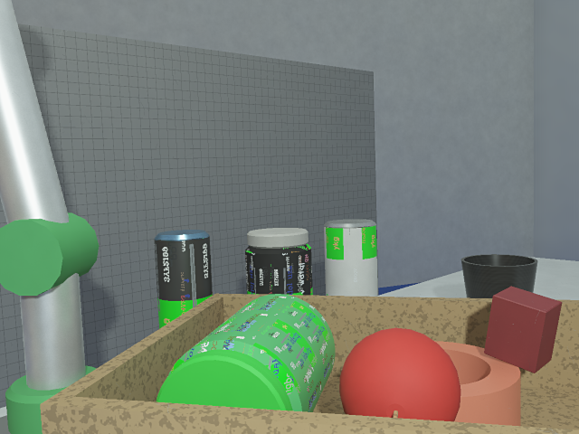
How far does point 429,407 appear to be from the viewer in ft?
0.989

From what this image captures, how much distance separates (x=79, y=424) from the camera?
301mm

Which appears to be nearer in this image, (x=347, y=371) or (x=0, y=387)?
(x=347, y=371)

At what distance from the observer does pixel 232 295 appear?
1.797 ft

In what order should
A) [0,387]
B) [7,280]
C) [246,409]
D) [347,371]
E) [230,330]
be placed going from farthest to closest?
[0,387], [7,280], [230,330], [347,371], [246,409]

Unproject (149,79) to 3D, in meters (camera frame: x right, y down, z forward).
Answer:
(-0.232, -0.229, 0.962)

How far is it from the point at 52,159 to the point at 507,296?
13.73 inches

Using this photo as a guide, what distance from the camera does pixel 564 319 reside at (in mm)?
475

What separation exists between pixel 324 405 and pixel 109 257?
1.855 feet

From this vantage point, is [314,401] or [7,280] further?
[7,280]

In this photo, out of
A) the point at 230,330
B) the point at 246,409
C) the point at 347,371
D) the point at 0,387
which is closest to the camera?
the point at 246,409

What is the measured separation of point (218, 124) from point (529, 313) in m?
0.772

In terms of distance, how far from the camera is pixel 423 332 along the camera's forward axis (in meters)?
0.503

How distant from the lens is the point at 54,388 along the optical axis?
0.434 meters

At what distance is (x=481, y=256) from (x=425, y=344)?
358 millimetres

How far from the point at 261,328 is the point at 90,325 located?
2.019 feet

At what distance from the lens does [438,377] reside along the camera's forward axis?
1.004ft

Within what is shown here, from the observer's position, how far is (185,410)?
0.291m

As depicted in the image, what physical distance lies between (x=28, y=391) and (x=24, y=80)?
0.231 metres

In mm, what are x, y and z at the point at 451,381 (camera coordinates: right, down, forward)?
(87, 88, 311)

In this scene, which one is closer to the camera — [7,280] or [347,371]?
[347,371]

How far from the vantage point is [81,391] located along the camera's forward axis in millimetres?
322

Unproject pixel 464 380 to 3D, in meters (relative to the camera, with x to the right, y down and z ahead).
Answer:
(0.132, 0.123, 0.437)
